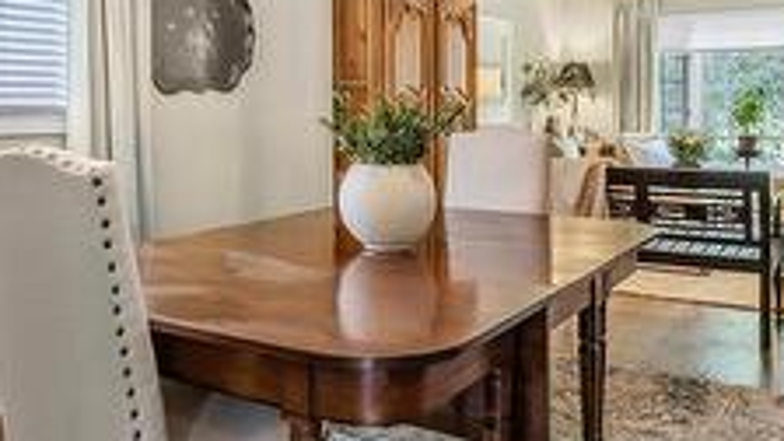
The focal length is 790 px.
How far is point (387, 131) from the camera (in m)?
1.999
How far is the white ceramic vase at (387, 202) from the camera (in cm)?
199.2
